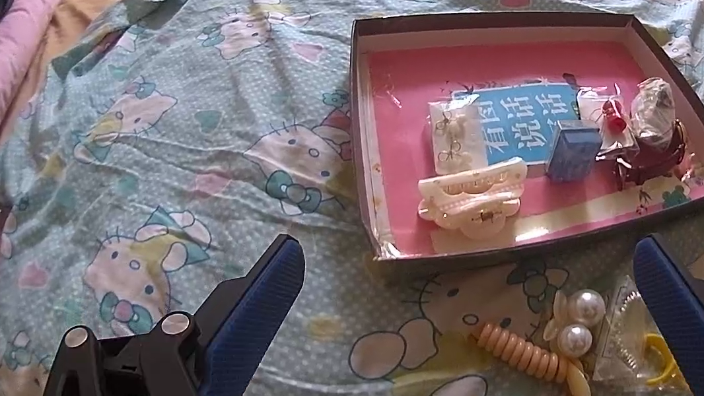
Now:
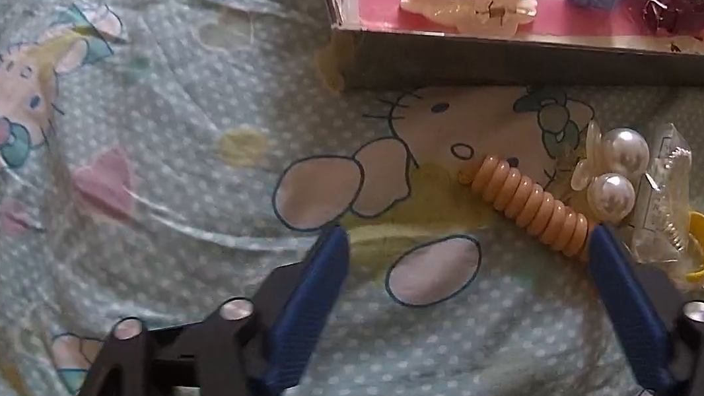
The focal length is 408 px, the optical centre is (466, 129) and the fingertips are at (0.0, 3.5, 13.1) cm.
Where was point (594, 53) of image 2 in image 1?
[561, 239]
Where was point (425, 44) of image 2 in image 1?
[437, 260]
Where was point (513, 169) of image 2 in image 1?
[504, 330]
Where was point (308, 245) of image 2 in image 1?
[375, 389]
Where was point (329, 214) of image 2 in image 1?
[387, 368]
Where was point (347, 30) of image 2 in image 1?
[384, 259]
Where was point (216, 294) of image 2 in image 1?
out of view
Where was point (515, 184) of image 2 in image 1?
[505, 341]
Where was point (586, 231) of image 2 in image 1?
[556, 366]
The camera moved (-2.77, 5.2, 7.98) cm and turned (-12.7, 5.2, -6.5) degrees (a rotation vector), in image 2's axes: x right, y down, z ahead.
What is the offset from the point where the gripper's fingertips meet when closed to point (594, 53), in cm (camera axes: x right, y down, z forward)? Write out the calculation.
Same point in image 1: (561, 239)
Lens distortion: too large to triangulate
Depth by eye ≈ 17.0 cm
Right of the camera ≈ 5.6 cm
Down from the camera ≈ -3.4 cm
From the fingertips = (right, down, depth) − fingertips = (5.6, -3.4, 17.0) − (0.0, 3.5, 13.1) = (5.6, -6.9, 3.9) cm
Would closing now pinch that exact spot? no
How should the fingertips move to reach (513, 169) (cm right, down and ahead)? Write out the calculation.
Same point in image 1: (504, 330)
Lens distortion: noticeable, but triangulation still works here
Without the rotation = (504, 330) rotated by (12.7, -5.2, 6.5) degrees = (449, 228)
Shift in x = 449 − 513 = -64 px
Pixels from centre = 449 − 466 = -17 px
Depth = (focal length × move right − pixels from centre × move ahead) ÷ shift = (408 × (-2.77) − (-17) × 7.98) ÷ (-64) = (-1130.16 − (-135.66)) ÷ (-64) = -994.5 ÷ (-64) = 15.5 cm
Right of the camera = (x − centre x) × depth ÷ focal length = (513 − 466) × 15.5 ÷ 408 = 1.8 cm
Down from the camera = (y − centre y) × depth ÷ focal length = (169 − 129) × 15.5 ÷ 408 = 1.5 cm
From the fingertips = (right, down, depth) − fingertips = (1.8, 1.5, 15.5) − (0.0, 3.5, 13.1) = (1.8, -2.0, 2.4) cm
Would closing now pinch that exact spot? no
